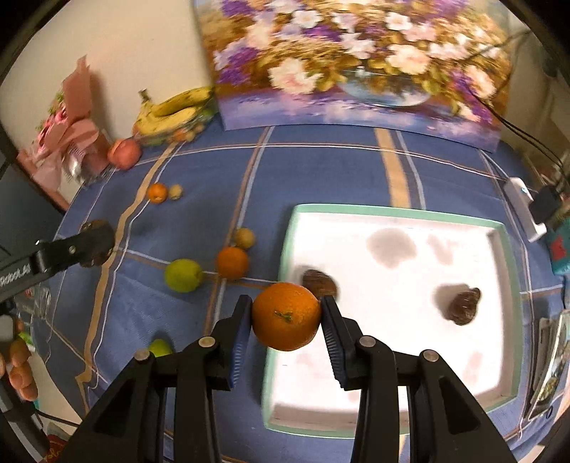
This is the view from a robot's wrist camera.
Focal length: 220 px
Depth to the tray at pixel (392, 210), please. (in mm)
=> The camera is 221mm from the tray at pixel (392, 210).
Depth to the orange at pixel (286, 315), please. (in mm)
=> The camera is 99mm from the orange at pixel (286, 315).
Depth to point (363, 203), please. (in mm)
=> The camera is 254mm from point (363, 203).
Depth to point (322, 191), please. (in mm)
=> The camera is 274mm from point (322, 191).
